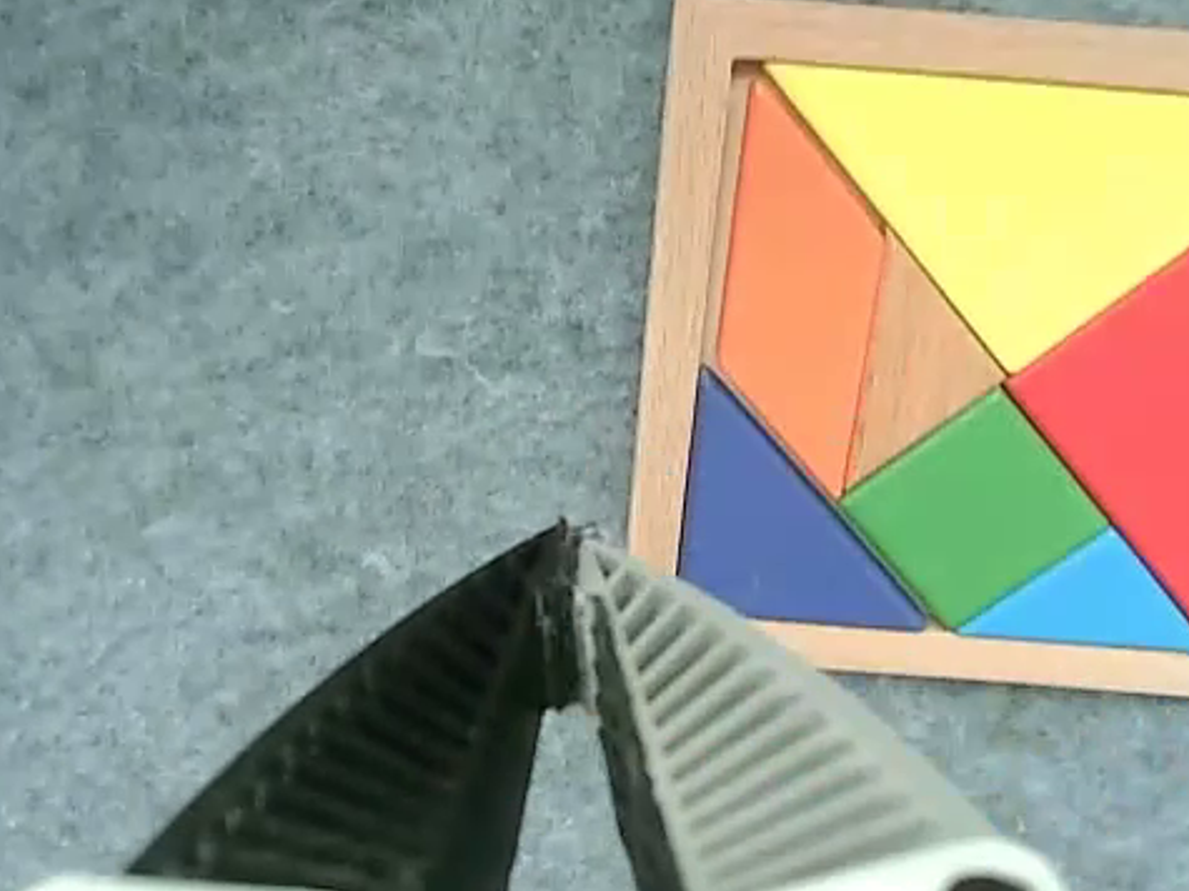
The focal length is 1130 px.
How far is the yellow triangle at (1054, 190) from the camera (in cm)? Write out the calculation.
Real size: about 4.4 cm
Endpoints: (1041, 354), (1063, 87)
Size in pixels = sqrt((1063 - 1041)^2 + (354 - 87)^2) = 268 px
Depth = focal length * real size / size in pixels = 1130 * 4.4 / 268 = 18.6 cm
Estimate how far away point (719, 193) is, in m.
0.19
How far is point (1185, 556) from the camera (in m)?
0.21
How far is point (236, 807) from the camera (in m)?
0.09
